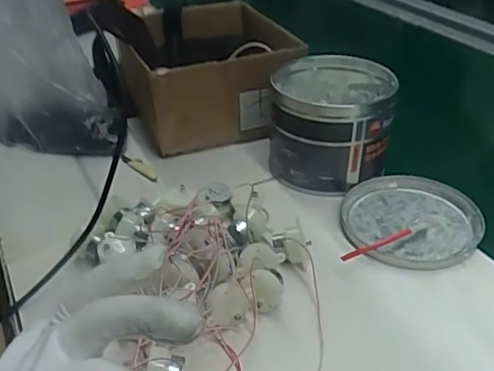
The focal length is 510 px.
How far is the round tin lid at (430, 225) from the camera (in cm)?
50.8
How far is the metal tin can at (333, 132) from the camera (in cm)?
56.8
